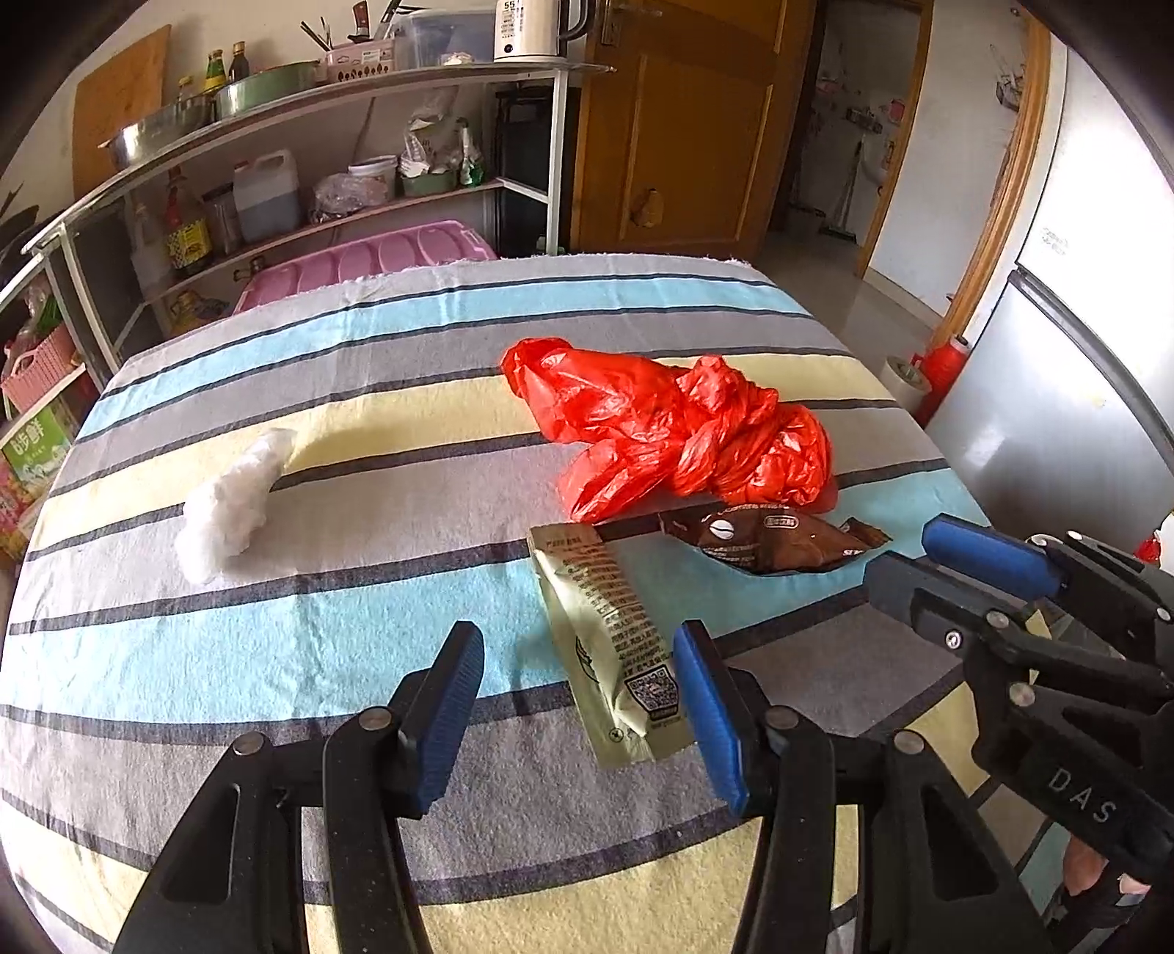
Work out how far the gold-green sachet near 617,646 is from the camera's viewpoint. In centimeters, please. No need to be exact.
12 cm from the camera.
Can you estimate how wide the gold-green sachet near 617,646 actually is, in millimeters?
29 mm wide.
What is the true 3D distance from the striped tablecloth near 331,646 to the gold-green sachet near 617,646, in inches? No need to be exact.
About 4 in, straight-line.
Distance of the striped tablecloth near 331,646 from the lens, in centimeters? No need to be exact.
Its depth is about 12 cm.
